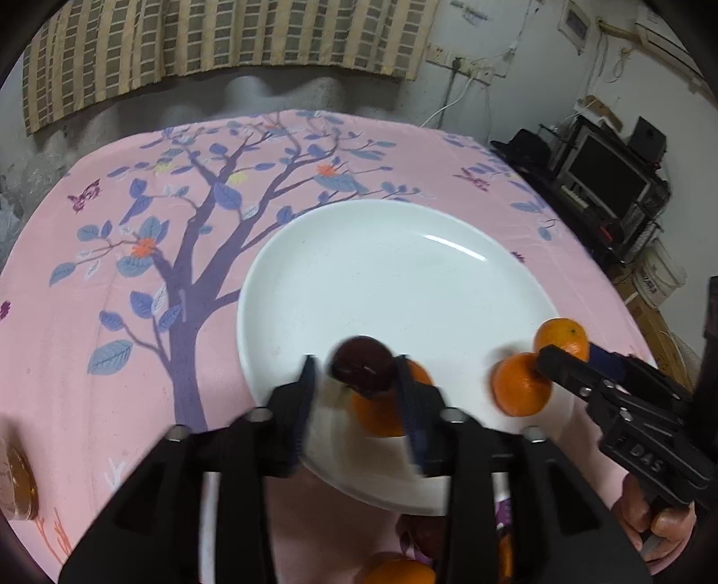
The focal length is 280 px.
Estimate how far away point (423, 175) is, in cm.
37.7
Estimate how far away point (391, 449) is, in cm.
13.9
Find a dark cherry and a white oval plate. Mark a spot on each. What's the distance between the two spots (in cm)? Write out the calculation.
Dark cherry: at (362, 364), depth ≈ 10.6 cm
White oval plate: at (402, 274), depth ≈ 23.3 cm
Gap across the image ≈ 5.8 cm
Depth gap = 23.3 - 10.6 = 12.7 cm
Distance = sqrt(gap across the image^2 + depth gap^2) = sqrt(5.8^2 + 12.7^2) = 14.0 cm
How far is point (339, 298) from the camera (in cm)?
20.3
